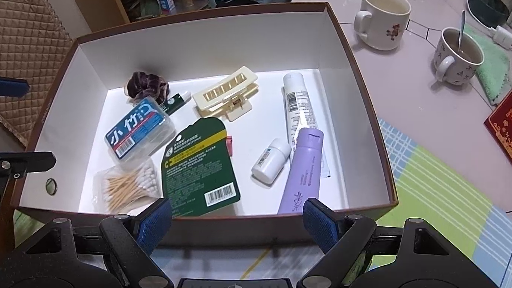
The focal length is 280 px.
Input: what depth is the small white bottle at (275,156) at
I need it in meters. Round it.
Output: Depth: 0.30 meters.
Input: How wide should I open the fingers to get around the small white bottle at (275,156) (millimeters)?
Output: Maybe 26 millimeters.
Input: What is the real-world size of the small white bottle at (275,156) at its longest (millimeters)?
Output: Around 52 millimeters, longest side.
